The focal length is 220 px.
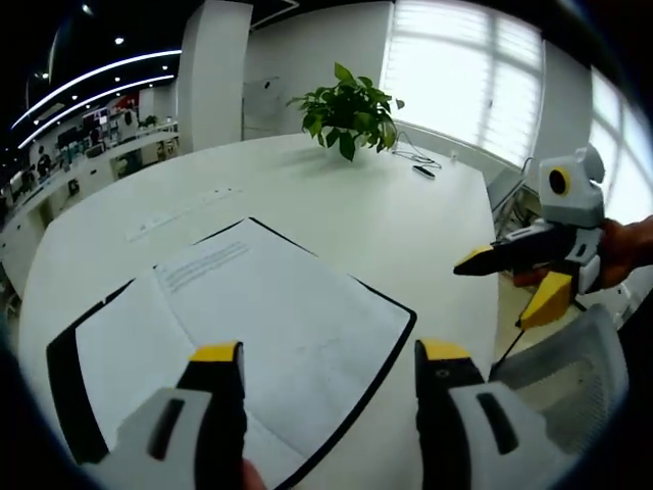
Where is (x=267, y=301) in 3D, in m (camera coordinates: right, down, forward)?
(-0.068, 0.062, 0.225)

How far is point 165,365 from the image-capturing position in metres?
0.14

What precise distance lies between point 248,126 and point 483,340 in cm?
378.7

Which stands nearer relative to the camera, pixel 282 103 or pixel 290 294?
pixel 290 294

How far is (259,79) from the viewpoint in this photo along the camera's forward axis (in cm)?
244.5

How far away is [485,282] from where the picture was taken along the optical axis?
0.30 meters

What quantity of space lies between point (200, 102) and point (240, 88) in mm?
600

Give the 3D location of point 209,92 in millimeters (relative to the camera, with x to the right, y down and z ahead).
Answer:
(-1433, -1830, 1791)

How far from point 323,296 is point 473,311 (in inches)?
8.57

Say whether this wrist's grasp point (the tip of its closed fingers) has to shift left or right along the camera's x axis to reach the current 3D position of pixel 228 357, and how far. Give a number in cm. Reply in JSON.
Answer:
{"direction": "left", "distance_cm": 4.9}

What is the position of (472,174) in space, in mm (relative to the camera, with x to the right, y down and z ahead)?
(959, -474, 1146)

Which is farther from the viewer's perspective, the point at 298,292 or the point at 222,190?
the point at 222,190

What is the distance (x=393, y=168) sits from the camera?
0.78 meters

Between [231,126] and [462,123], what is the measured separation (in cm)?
278.2

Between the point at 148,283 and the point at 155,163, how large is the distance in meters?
4.81

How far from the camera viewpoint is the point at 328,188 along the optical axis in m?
0.53

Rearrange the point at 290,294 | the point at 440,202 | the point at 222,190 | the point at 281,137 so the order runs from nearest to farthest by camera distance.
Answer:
the point at 290,294 < the point at 222,190 < the point at 440,202 < the point at 281,137

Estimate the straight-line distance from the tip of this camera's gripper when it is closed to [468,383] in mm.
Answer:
77

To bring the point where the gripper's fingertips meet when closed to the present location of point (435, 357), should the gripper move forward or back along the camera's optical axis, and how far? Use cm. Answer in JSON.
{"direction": "back", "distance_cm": 3.4}

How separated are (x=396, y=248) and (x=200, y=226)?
0.35 m

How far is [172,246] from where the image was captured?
0.944 feet

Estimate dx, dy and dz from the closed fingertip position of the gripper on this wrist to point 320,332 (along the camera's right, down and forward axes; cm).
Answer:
(-1.2, 2.8, 8.6)

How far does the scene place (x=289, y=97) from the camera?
7.863ft

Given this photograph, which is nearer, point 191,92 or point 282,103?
point 191,92

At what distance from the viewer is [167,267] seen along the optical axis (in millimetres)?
237

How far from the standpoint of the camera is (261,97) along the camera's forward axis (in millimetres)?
2581

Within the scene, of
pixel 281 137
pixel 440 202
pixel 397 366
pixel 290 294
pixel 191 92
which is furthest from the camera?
pixel 191 92
